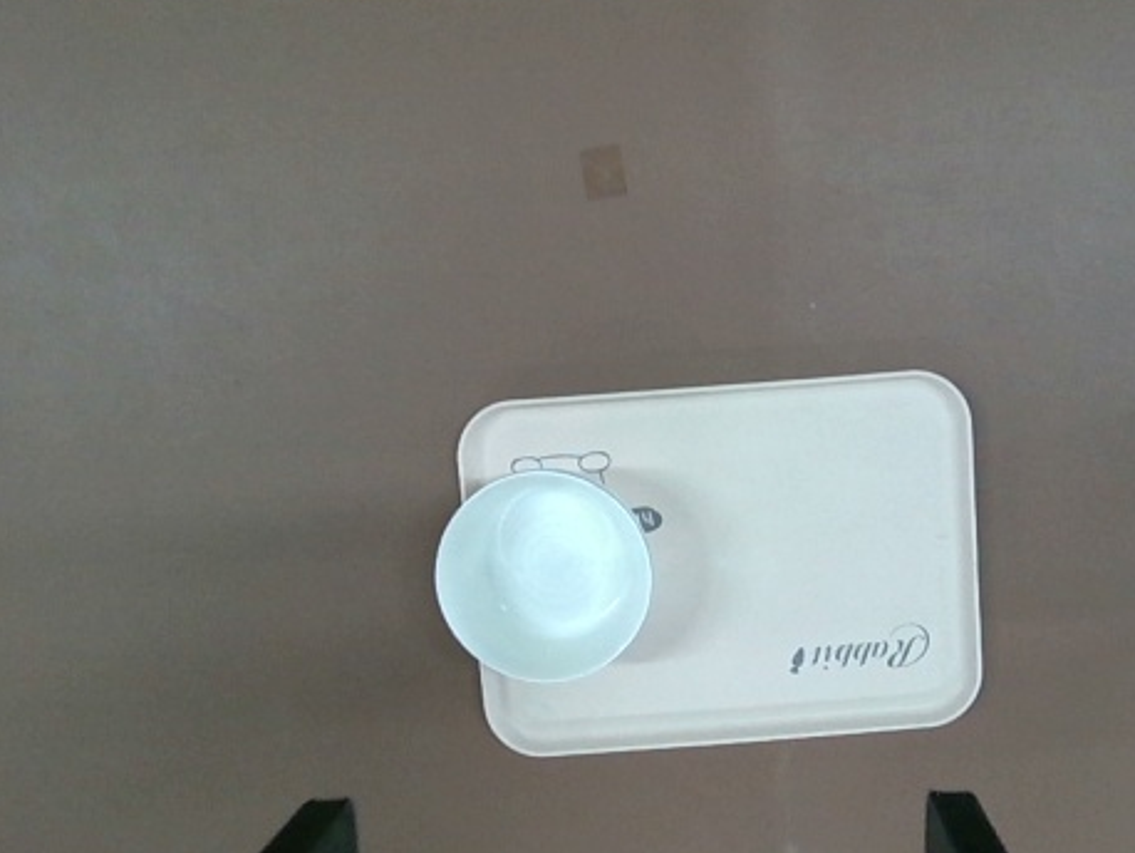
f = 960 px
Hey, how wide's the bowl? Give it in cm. Roughly 11.9 cm.
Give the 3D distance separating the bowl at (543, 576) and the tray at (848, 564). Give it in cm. Roughly 18.4 cm.
